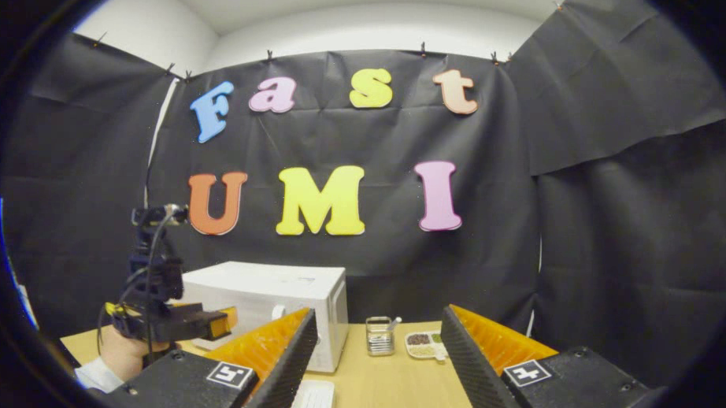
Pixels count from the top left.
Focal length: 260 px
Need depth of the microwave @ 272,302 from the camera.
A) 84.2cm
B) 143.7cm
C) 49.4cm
C) 49.4cm
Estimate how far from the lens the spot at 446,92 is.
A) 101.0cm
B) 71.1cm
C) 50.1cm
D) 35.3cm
A) 101.0cm
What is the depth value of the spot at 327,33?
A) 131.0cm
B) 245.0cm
A) 131.0cm
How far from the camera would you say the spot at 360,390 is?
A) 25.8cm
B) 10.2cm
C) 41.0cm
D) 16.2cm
C) 41.0cm
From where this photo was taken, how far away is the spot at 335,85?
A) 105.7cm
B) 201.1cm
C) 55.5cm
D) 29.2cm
A) 105.7cm
